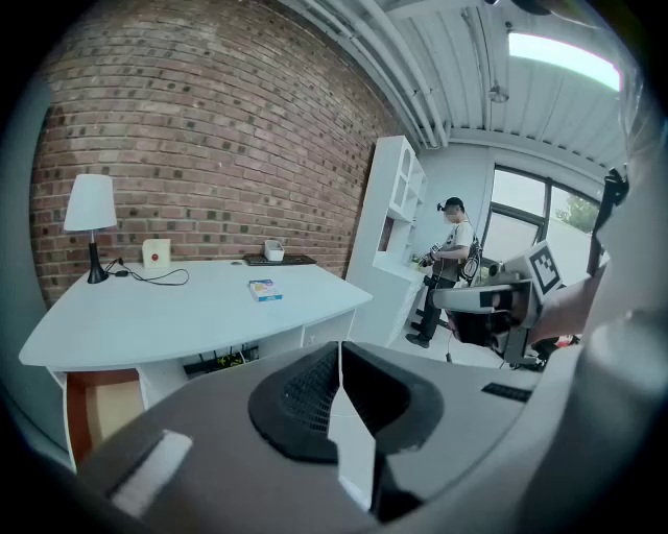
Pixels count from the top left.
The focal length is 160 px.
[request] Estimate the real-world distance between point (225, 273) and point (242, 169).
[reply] 0.54 meters.
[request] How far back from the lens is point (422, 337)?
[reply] 1.51 meters.
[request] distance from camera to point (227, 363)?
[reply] 0.84 meters.
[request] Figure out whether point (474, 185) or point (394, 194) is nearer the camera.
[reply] Point (394, 194).
